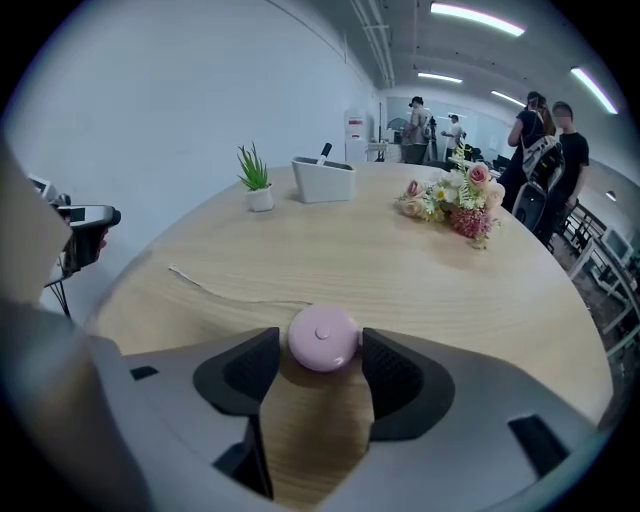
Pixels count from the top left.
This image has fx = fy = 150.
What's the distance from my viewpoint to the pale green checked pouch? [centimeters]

I can't find the pale green checked pouch in this picture.

At which pixel can you see a tape measure, and how far away, in centimeters?

(322, 339), 10.0 cm

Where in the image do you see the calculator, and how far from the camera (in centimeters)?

This image doesn't seem to have a calculator in it.

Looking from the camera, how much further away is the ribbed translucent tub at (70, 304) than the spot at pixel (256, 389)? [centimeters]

I can't find the ribbed translucent tub in this picture.

From the camera's point of view, which is nearer: the spot at pixel (329, 123) or the spot at pixel (371, 159)?

The spot at pixel (329, 123) is closer.

